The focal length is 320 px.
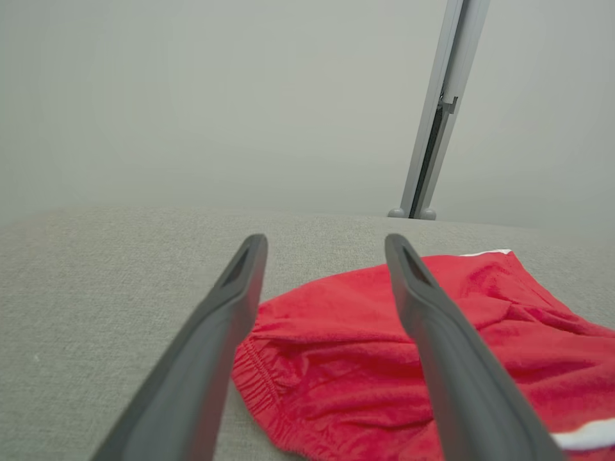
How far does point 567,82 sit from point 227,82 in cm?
70.3

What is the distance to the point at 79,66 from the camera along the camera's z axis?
614 millimetres

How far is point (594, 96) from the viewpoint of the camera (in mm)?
599

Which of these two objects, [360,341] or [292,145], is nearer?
[360,341]

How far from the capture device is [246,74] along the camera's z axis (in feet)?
2.011

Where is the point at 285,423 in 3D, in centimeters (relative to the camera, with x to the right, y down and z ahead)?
(-1.2, 10.7, 17.7)

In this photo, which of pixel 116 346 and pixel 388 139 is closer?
pixel 116 346

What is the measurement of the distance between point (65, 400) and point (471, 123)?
75.5 cm

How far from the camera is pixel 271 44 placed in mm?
584

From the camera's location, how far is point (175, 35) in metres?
0.582

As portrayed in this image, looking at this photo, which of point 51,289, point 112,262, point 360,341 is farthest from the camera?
point 112,262

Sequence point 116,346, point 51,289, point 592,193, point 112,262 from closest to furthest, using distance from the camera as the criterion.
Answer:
1. point 116,346
2. point 51,289
3. point 112,262
4. point 592,193

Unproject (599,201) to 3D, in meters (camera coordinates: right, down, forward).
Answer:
(0.748, -0.074, 0.725)

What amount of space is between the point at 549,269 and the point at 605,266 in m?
0.089

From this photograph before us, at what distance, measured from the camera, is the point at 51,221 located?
0.387 metres

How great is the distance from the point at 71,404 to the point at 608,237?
631 mm

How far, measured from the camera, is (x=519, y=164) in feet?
2.262

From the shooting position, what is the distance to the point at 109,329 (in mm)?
237

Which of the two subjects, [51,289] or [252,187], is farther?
[252,187]

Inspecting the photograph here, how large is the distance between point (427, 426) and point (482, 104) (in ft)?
2.177

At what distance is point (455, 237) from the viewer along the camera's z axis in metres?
0.384

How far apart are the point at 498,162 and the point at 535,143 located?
0.296 ft

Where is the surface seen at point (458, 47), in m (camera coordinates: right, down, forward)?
(0.297, -0.363, 0.580)
